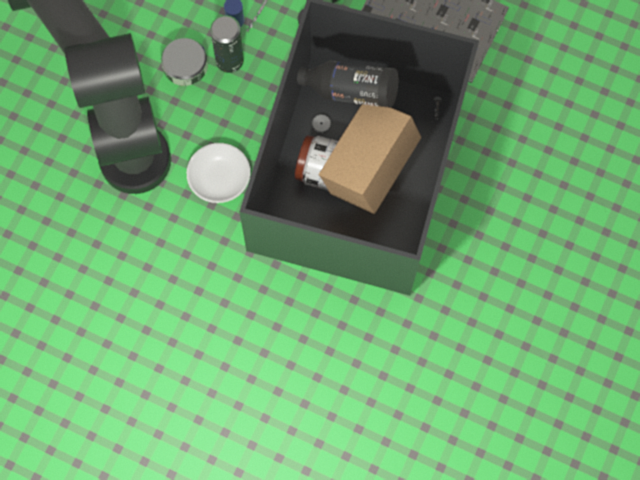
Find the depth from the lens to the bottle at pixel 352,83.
2.09 m
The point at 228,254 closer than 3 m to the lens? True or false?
true
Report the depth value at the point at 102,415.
2.15 m
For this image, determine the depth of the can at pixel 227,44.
2.23 m
